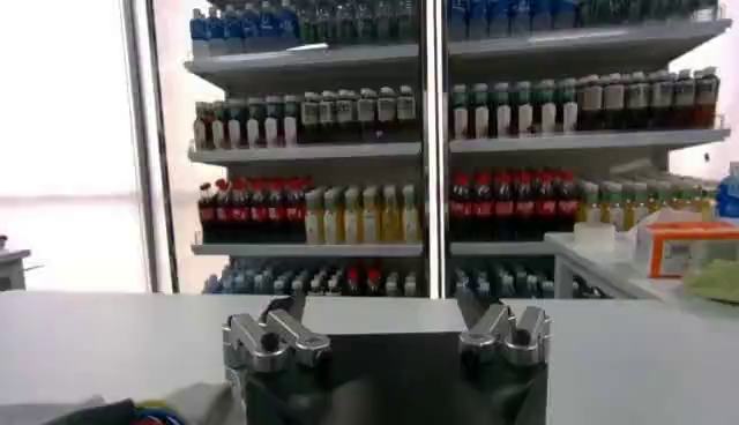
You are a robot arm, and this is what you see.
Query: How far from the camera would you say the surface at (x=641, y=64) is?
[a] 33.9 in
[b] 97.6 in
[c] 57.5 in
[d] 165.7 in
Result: [c] 57.5 in
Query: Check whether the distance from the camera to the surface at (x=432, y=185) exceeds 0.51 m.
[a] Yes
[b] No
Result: [a] Yes
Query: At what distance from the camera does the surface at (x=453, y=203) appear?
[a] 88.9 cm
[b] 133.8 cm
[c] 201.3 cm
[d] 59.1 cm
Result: [b] 133.8 cm
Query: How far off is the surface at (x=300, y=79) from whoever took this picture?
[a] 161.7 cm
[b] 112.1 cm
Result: [a] 161.7 cm
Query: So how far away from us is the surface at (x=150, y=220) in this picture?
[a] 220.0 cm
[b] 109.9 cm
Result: [a] 220.0 cm
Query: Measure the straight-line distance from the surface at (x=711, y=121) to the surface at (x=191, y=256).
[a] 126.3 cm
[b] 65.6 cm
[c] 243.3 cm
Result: [c] 243.3 cm
